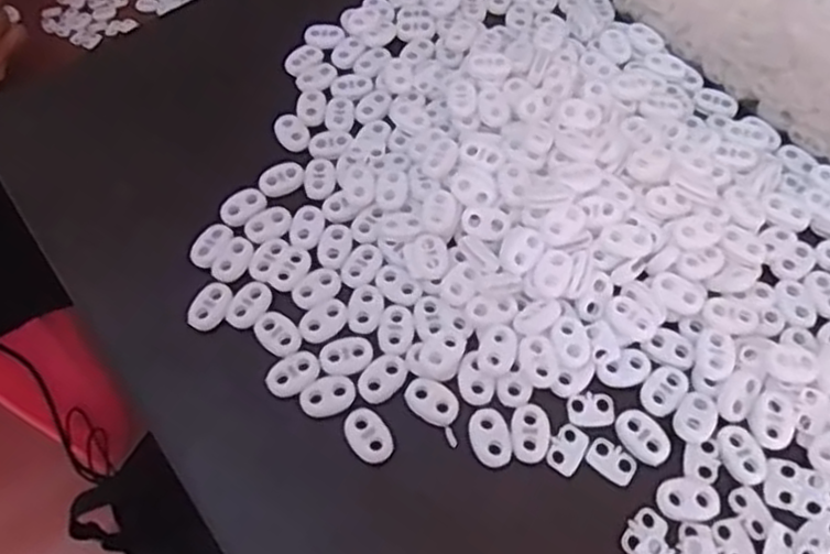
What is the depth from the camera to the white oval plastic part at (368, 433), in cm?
31.7
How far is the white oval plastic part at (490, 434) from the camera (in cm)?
31.5
